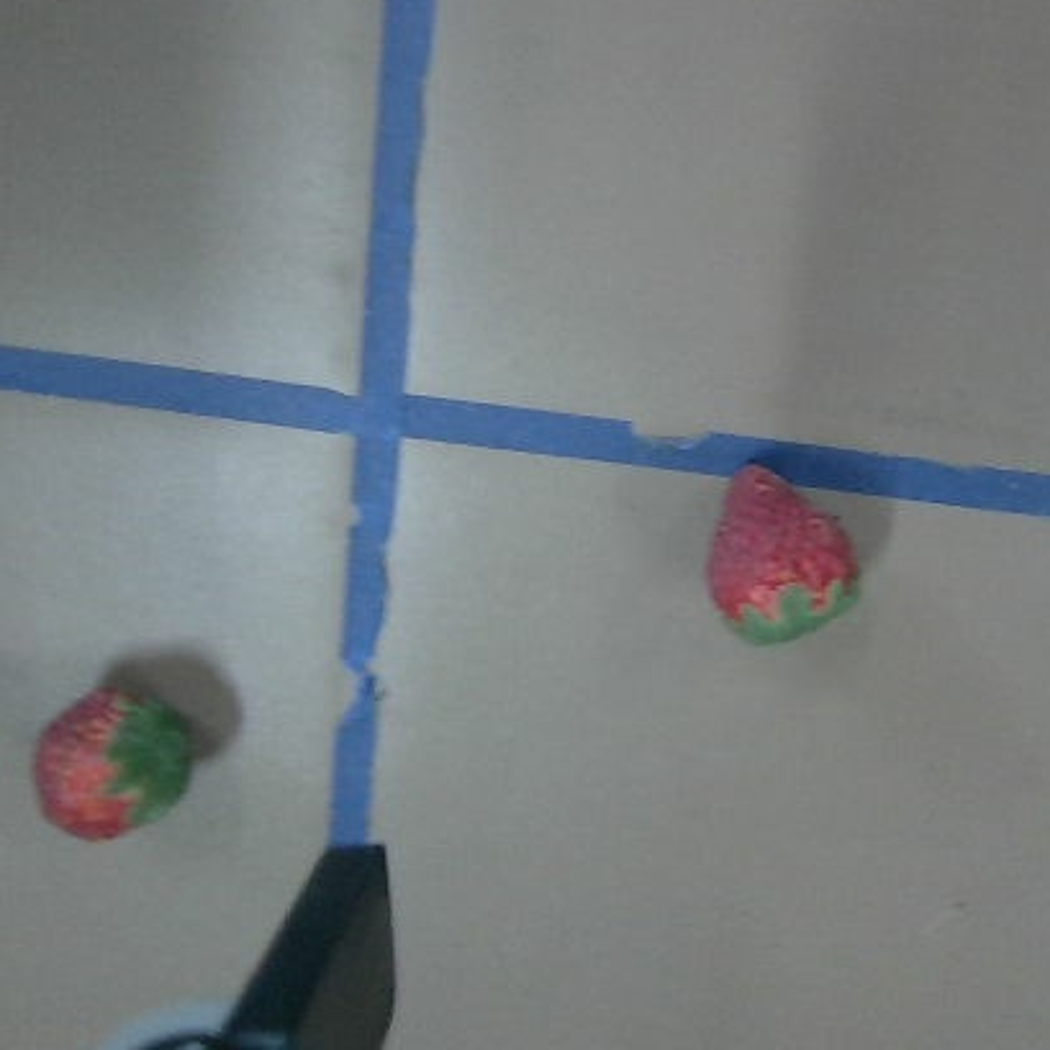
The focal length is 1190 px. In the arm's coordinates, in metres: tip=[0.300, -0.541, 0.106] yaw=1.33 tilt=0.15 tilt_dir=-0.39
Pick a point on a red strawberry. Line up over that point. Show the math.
Red strawberry: at (781, 555)
Going straight down, the gripper lands at: (729, 625)
Gap right in the image ≈ 0.011 m
Gap up in the image ≈ 0.014 m
Image right, in the arm's axes = (cos(yaw), sin(yaw)) = (cos(1.33), sin(1.33)) = (0.238, 0.971)
Image up, in the arm's axes = (-sin(yaw), cos(yaw)) = (-0.971, 0.238)
Move = gap right × image right + gap up × image up = 0.011 × (0.238, 0.971) + 0.014 × (-0.971, 0.238) = (-0.011, 0.014) m
Target = tip + move = (0.300, -0.541) + (-0.011, 0.014) = (0.289, -0.527) m
Length of the move = √((-0.011)² + 0.014²) = 0.018 m
Already lined up (within 0.02 m)? 0.018 < 0.02, so yes
